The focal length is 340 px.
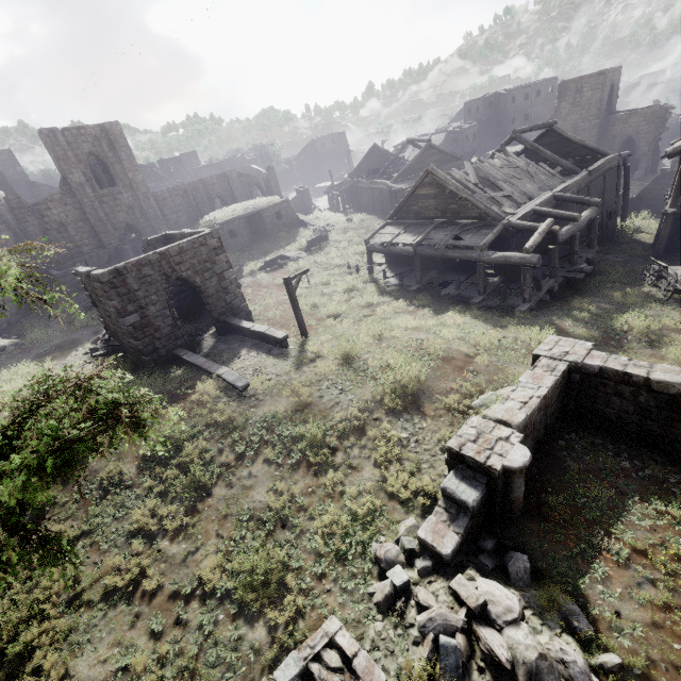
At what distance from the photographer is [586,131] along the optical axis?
130 ft

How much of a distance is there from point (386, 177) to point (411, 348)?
96.2 feet

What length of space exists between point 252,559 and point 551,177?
2593 centimetres

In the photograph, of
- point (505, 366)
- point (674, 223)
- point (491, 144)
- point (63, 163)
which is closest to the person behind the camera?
point (505, 366)

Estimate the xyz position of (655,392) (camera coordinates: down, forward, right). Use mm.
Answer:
(1344, 8867, 8216)

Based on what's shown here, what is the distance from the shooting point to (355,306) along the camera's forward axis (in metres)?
21.0

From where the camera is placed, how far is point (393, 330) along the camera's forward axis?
16734 millimetres

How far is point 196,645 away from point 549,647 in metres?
6.61

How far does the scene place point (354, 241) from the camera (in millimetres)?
31516

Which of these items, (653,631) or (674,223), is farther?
(674,223)

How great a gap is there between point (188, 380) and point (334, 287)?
12676mm

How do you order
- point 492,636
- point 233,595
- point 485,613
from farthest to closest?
point 233,595 > point 485,613 > point 492,636

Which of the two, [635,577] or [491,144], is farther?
[491,144]

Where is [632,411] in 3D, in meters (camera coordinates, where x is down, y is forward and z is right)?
(1.98, 9.51, 8.16)

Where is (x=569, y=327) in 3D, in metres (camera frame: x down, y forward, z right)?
(-0.58, 14.90, 10.03)

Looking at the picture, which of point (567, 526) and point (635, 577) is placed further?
point (567, 526)

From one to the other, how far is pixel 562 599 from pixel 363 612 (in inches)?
154

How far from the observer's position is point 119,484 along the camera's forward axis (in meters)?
10.6

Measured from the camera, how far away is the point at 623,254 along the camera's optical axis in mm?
22688

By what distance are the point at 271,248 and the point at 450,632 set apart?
99.7 feet

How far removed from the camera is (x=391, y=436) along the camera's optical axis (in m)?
11.0

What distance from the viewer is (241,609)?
288 inches

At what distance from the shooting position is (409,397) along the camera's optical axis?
12.2 meters
